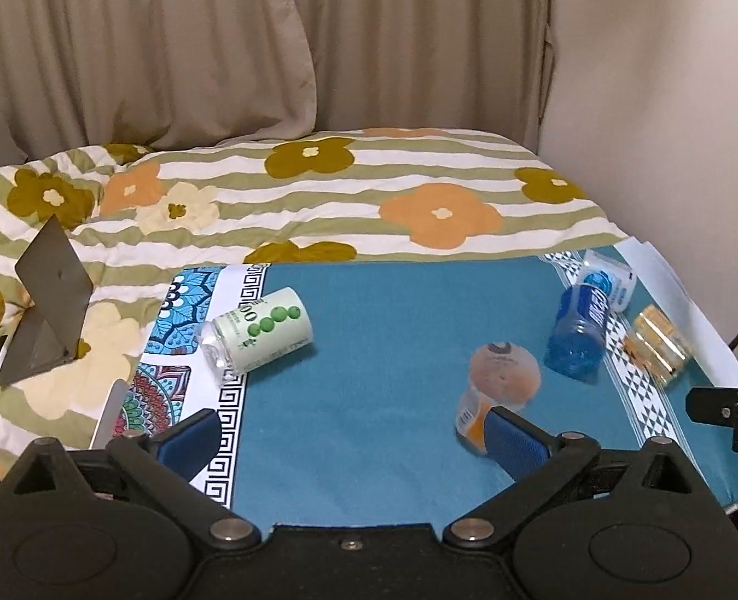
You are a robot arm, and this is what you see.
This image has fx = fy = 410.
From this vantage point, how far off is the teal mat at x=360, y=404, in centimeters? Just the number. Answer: 37.4
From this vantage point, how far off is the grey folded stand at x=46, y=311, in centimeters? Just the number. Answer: 54.8
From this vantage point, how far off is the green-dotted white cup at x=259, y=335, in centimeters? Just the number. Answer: 36.6
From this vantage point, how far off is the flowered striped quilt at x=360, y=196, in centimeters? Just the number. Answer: 100.7
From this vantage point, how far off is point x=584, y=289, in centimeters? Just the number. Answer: 40.7
